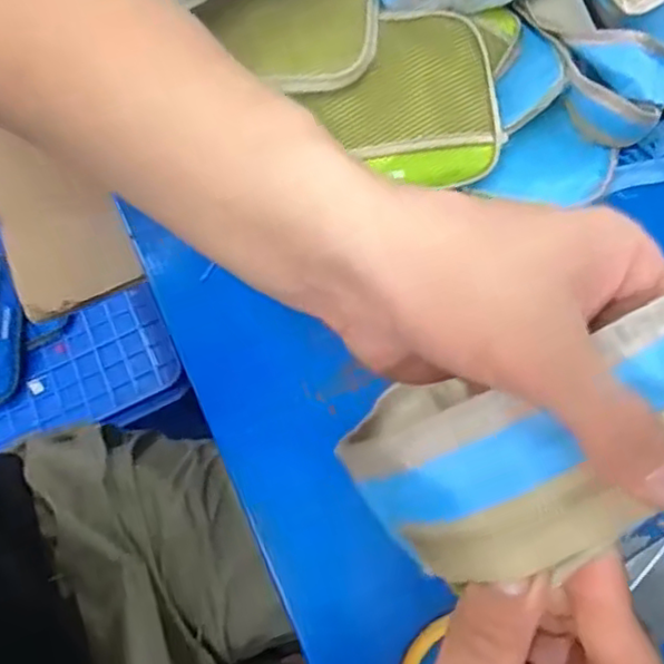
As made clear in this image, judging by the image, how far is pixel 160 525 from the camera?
508 millimetres

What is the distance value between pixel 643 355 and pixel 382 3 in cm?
39.1

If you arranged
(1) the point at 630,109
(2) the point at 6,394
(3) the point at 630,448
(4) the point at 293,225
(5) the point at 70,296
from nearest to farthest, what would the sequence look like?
(3) the point at 630,448 → (4) the point at 293,225 → (1) the point at 630,109 → (5) the point at 70,296 → (2) the point at 6,394

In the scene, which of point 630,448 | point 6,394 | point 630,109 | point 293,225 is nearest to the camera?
point 630,448

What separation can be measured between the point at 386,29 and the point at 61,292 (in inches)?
12.99

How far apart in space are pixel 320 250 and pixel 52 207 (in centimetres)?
46.1

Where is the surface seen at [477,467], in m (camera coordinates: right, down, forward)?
(0.043, 0.039, 0.202)

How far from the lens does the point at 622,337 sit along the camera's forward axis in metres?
0.206

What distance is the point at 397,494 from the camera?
217mm

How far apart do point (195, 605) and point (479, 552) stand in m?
0.346

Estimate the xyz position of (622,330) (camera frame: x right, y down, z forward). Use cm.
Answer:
(9.0, 0.0, 20.7)

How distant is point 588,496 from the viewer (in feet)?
0.655

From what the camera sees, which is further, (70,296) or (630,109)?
(70,296)

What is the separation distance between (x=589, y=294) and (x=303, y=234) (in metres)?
0.089

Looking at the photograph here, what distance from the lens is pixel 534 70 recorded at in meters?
0.509

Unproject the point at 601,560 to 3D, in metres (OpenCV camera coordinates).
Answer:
(0.079, 0.067, 0.200)

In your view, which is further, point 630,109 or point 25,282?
point 25,282

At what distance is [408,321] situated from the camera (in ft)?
0.657

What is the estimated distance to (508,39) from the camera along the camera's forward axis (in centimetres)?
52.8

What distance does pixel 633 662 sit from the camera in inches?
7.67

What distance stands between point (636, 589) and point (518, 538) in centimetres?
28.1

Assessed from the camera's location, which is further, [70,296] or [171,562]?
[70,296]

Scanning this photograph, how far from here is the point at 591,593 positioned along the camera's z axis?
0.659ft
